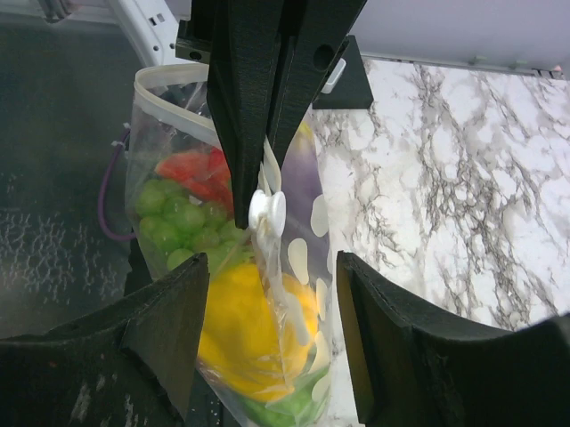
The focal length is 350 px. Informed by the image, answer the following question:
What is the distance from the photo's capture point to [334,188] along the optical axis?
0.553 metres

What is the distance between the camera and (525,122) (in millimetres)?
683

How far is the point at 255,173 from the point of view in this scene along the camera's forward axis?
149 mm

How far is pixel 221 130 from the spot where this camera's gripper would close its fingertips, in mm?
70

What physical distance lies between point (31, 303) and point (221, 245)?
0.350 metres

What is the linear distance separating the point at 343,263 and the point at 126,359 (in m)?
0.080

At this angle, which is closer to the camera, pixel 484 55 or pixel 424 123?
pixel 424 123

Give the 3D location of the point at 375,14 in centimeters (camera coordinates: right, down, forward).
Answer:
(16.7, -38.5, 66.0)

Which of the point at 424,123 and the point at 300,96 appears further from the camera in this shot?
the point at 424,123

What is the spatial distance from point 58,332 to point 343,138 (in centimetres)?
56.5

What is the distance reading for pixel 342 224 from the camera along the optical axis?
53.0 cm

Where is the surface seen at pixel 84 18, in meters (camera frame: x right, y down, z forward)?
(-0.360, -0.350, 0.609)

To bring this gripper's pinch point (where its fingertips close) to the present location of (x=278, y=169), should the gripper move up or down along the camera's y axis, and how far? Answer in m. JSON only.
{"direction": "up", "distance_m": 0.039}

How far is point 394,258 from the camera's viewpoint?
52.2 centimetres

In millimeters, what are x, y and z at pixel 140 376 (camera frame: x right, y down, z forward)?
(-33, 36, 78)

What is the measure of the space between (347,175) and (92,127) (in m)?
0.403

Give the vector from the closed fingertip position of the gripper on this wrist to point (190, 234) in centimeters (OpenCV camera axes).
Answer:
(-6.0, -0.7, 8.5)

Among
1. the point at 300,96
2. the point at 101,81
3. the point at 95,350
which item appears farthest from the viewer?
the point at 101,81

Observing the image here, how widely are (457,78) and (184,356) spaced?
2.533ft

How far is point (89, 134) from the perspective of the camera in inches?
20.49

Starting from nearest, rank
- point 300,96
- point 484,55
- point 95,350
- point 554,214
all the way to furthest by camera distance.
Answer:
point 95,350, point 300,96, point 554,214, point 484,55

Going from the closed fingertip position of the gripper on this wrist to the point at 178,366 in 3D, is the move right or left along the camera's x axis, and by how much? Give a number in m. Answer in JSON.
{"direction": "left", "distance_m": 0.027}

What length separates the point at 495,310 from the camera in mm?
513

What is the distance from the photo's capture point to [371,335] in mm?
88

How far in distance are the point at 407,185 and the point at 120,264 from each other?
0.450 metres

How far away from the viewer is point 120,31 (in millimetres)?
609

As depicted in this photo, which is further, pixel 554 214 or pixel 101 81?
pixel 554 214
